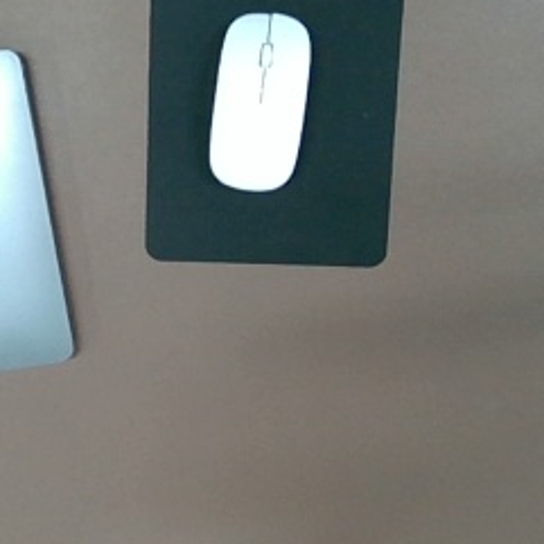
The white mouse is roughly 0.06 m across.
In camera coordinates, the white mouse has a depth of 0.55 m.
A ruler laid along the white mouse would read about 0.11 m.
